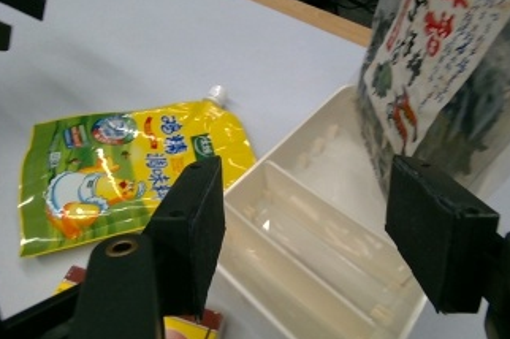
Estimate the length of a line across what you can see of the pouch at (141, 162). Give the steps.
True size ~ 20.3 cm
Edge pixels: (19, 195), (245, 135)
Size in pixels = sqrt((245 - 19)**2 + (195 - 135)**2) = 234 px
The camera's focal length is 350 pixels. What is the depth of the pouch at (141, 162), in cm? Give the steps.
Depth = focal length * true size / size in pixels = 350 * 20.3 / 234 = 30.4 cm
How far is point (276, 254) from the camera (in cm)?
22.6
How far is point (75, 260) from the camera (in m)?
0.278
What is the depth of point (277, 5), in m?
0.543
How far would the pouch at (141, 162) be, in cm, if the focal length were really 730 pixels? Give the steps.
Depth = focal length * true size / size in pixels = 730 * 20.3 / 234 = 63.3 cm
